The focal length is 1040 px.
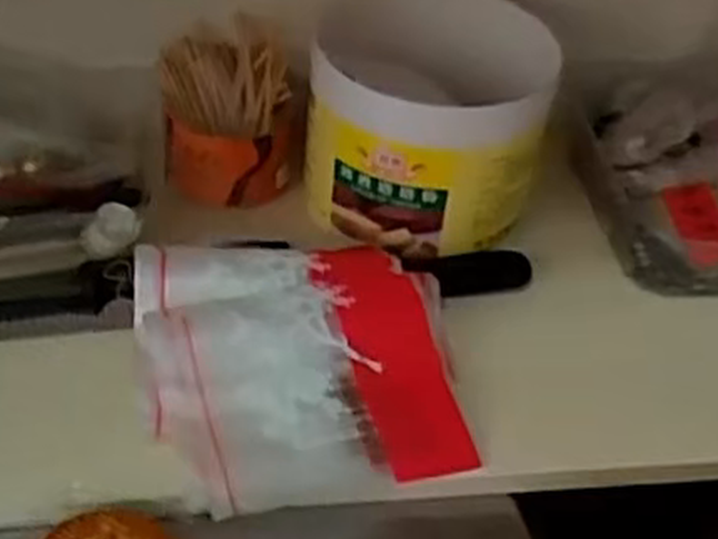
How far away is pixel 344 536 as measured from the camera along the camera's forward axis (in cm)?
52.4

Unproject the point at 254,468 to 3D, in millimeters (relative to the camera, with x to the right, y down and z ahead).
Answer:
(-50, 95, 501)

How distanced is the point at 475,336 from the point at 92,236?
0.223 m

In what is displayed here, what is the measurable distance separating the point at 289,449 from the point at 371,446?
4.2cm

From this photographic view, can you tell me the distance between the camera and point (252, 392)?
52.4cm

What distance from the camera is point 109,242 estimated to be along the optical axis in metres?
0.584

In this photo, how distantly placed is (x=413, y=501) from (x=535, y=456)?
0.219 ft

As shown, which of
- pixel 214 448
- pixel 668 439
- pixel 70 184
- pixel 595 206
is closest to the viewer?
pixel 214 448

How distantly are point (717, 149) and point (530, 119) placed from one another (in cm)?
16.1

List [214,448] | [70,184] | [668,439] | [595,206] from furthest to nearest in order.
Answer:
[595,206], [70,184], [668,439], [214,448]

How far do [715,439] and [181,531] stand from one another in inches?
11.11

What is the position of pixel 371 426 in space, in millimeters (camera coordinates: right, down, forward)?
(6, 79, 531)

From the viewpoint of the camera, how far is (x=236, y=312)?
0.543 meters

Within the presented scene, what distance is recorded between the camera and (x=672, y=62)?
72.1 cm

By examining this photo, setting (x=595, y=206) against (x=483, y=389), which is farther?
(x=595, y=206)

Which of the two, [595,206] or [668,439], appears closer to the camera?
[668,439]

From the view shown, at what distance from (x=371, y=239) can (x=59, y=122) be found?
210 mm

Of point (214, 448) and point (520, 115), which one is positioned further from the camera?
point (520, 115)

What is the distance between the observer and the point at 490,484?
21.02 inches

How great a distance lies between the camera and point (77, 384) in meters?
0.546

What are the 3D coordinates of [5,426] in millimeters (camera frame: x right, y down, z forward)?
(-179, 80, 521)

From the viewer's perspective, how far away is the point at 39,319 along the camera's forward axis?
580mm

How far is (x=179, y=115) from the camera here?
62.6 cm
